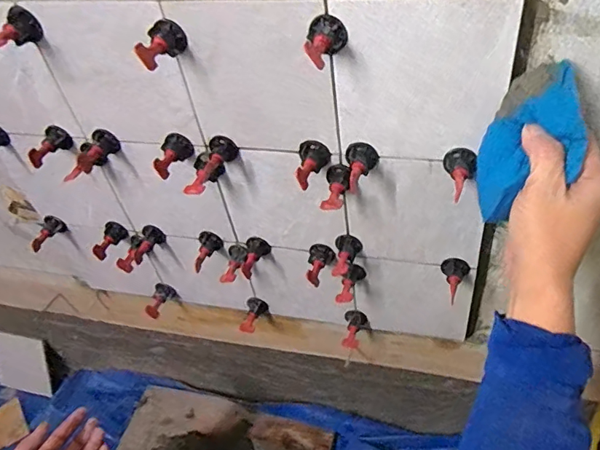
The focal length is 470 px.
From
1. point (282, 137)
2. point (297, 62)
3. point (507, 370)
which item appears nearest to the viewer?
point (507, 370)

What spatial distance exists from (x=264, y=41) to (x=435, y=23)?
150mm

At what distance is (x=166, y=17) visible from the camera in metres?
0.43

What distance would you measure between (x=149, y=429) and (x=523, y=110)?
0.95 meters

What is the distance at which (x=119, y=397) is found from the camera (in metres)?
1.07

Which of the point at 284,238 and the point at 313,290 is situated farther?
the point at 313,290

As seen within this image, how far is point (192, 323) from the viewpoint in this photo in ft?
2.69

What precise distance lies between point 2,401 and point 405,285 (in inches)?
40.20

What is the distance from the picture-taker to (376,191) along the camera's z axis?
493mm

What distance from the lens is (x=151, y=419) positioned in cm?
101.3

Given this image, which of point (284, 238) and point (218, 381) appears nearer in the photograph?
point (284, 238)

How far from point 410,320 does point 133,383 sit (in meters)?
0.72

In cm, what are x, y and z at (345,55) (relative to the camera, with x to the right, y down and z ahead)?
(3.9, -14.4, 39.9)

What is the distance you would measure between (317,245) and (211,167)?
6.32 inches

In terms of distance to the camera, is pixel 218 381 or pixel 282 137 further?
pixel 218 381

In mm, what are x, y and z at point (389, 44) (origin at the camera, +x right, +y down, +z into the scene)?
(74, -147, 380)

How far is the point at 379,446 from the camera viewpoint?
2.979 ft

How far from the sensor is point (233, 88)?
46.1cm

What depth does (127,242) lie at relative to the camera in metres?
0.69

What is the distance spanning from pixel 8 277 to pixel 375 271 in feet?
2.41

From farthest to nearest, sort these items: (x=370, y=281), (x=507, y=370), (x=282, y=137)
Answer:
(x=370, y=281) > (x=282, y=137) > (x=507, y=370)

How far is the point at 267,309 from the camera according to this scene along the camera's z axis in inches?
28.21

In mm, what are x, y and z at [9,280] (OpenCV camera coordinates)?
(-548, 105, 937)
